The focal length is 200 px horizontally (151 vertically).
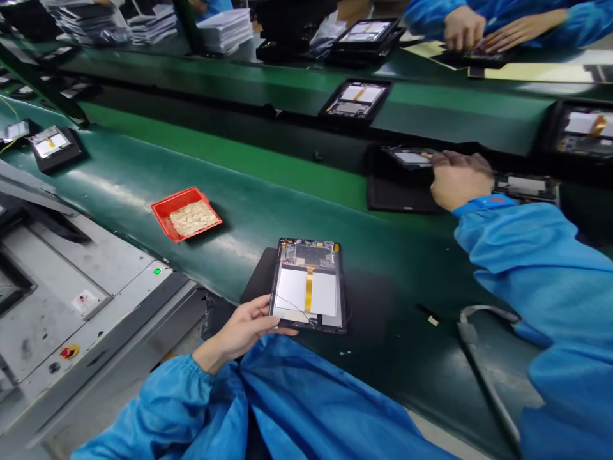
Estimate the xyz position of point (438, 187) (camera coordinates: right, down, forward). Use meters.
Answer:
(0.215, -0.097, 0.413)

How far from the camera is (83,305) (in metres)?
0.365

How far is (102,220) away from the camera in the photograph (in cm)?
43.0

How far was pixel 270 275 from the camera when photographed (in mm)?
379

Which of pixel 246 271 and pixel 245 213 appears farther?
pixel 245 213

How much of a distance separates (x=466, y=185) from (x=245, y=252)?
1.343ft

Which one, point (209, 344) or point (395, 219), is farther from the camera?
point (395, 219)

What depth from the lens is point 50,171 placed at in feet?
1.593

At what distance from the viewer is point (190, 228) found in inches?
17.07

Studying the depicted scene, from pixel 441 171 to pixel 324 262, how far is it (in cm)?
28.0

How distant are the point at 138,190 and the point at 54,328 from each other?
1.667 ft

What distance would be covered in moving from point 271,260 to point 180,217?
0.271 metres

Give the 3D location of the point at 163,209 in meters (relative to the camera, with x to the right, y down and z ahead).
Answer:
(-0.355, -0.069, 0.439)

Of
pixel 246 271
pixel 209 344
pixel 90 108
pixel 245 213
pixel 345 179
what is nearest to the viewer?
pixel 209 344

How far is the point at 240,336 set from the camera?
0.957 feet

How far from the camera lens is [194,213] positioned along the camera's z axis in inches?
17.51

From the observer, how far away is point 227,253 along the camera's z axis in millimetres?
426

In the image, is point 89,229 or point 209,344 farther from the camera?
point 89,229

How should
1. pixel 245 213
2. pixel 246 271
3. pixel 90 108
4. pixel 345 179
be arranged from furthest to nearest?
pixel 90 108
pixel 345 179
pixel 245 213
pixel 246 271

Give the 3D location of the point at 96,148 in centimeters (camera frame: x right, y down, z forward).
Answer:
(-72.9, -38.5, 54.4)

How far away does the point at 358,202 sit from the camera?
1.665ft

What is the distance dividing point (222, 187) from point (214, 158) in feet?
0.453

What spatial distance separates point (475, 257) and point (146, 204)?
68.4cm
